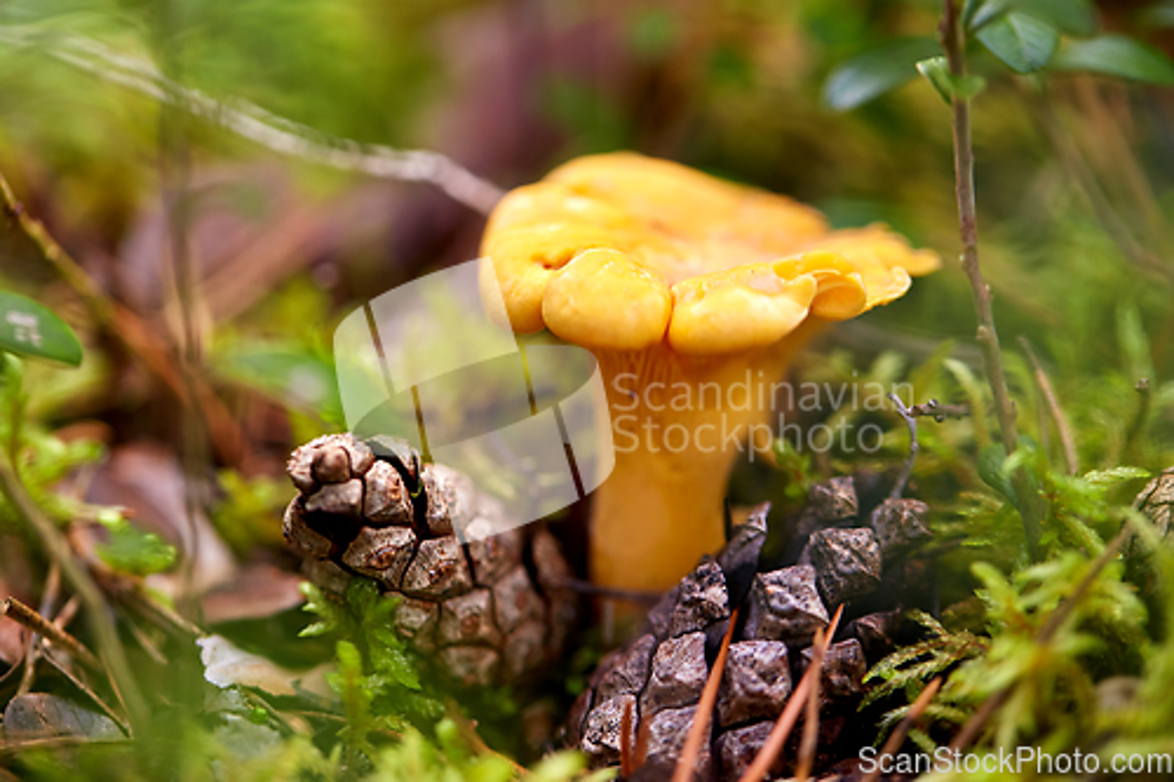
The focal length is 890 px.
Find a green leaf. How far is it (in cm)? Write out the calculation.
Position in the image: (876, 71)
Edge pixels: (825, 99), (935, 41)
Apparent span = √((935 − 825)² + (99 − 41)²) = 124 px
Physical span ≈ 1.8 cm
Distance = focal length × physical span / apparent span = 890 × 1.8 / 124 = 12.9 cm
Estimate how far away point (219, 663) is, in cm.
10.2
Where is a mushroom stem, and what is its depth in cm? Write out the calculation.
Position in the image: (675, 456)
Edge pixels: (616, 588), (806, 325)
Apparent span = √((806 − 616)² + (588 − 325)²) = 324 px
Physical span ≈ 4.1 cm
Distance = focal length × physical span / apparent span = 890 × 4.1 / 324 = 11.3 cm
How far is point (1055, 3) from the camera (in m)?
0.106
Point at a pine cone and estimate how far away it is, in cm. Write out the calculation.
Position in the image: (757, 639)
Edge pixels: (592, 762), (926, 508)
Apparent span = √((926 − 592)² + (762 − 508)²) = 420 px
Physical span ≈ 4.5 cm
Distance = focal length × physical span / apparent span = 890 × 4.5 / 420 = 9.5 cm
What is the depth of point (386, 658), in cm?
9.7
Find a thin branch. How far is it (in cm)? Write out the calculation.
Position in the image: (1053, 409)
Edge pixels: (1024, 336), (1078, 470)
Apparent span = √((1078 − 1024)² + (470 − 336)²) = 144 px
Physical span ≈ 1.8 cm
Distance = focal length × physical span / apparent span = 890 × 1.8 / 144 = 11.1 cm
